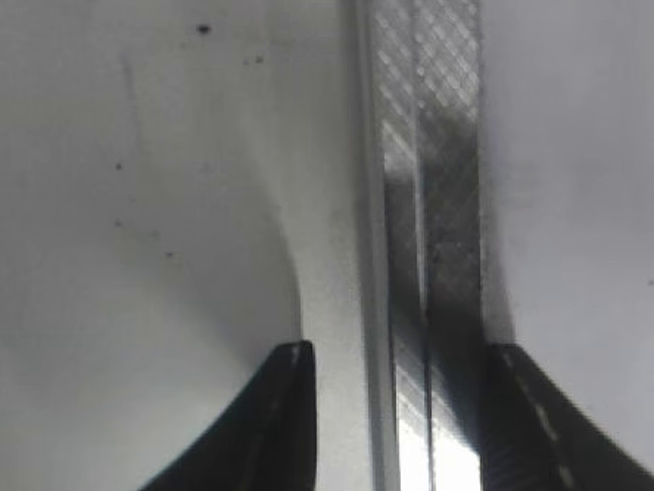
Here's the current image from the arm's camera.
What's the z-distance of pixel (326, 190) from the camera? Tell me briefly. The depth is 4.7 in.
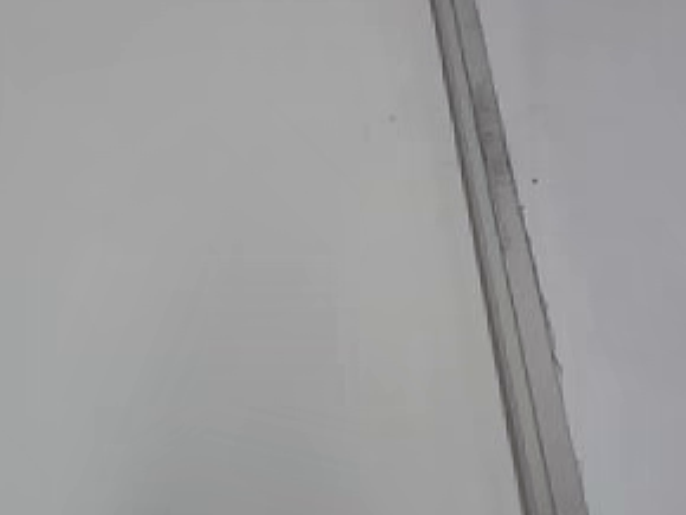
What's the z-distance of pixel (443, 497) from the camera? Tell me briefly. The depth is 14.8 in.
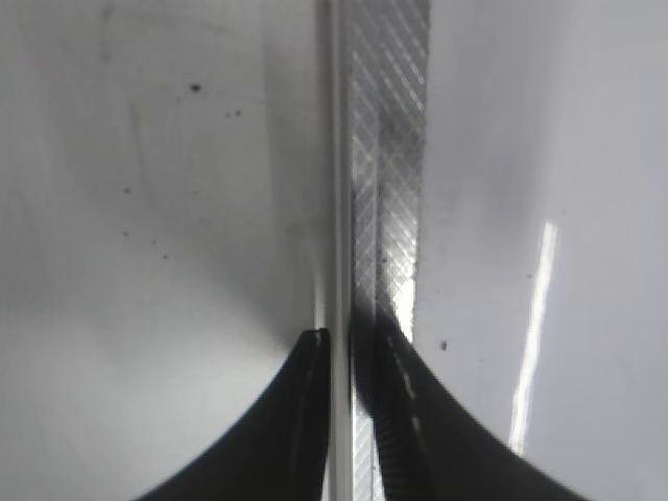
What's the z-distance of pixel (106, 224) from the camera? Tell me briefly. The depth is 4.2 in.
